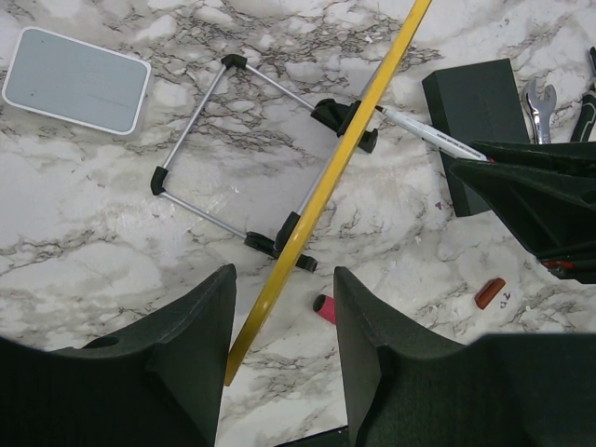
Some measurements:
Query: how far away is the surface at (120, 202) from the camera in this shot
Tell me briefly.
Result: Maybe 328 millimetres.
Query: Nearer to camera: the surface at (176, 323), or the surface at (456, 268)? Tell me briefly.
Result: The surface at (176, 323) is closest.
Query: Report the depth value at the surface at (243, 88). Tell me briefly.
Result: 358 millimetres or so.
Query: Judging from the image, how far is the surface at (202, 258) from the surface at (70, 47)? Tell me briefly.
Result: Roughly 213 millimetres in a straight line.
